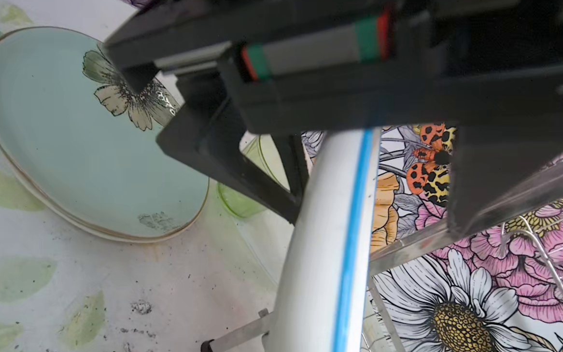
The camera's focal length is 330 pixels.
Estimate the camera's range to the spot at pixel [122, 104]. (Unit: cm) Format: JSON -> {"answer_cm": 34.9}
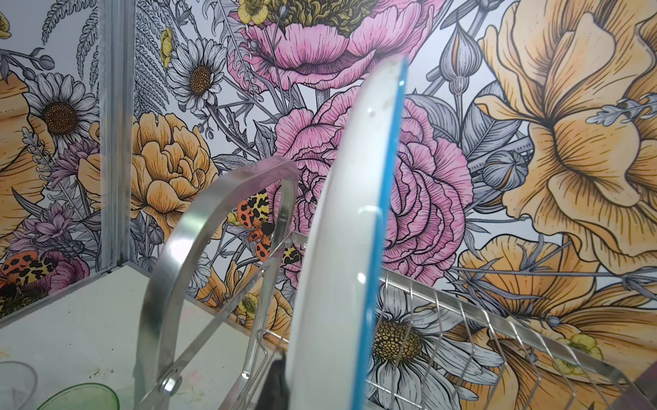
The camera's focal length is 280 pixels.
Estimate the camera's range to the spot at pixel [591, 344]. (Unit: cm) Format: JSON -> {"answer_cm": 41.9}
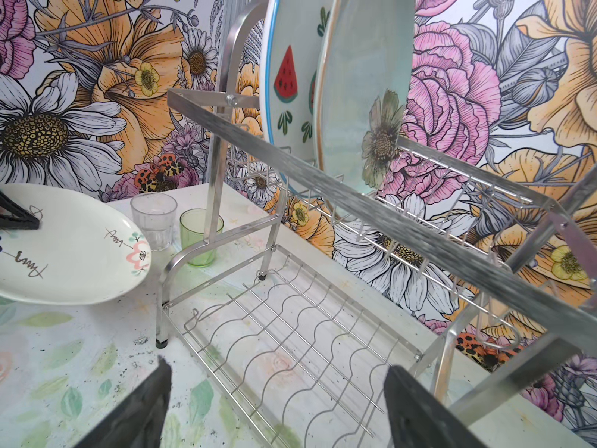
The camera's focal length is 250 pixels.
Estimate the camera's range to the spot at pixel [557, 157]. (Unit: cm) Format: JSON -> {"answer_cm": 43.9}
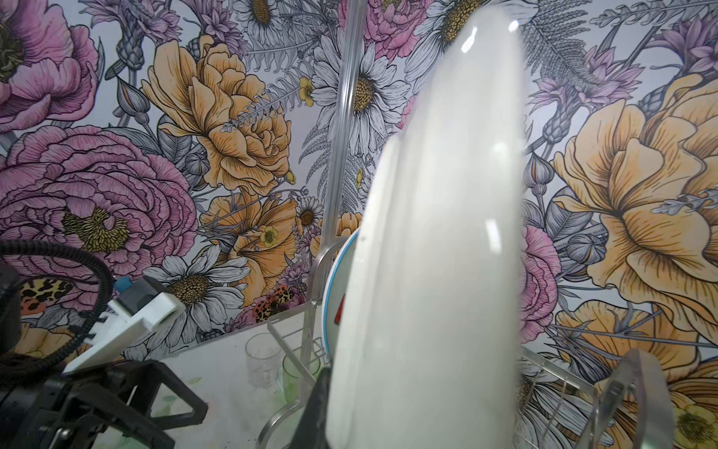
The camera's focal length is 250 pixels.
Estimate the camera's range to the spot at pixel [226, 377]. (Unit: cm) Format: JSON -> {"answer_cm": 60.1}
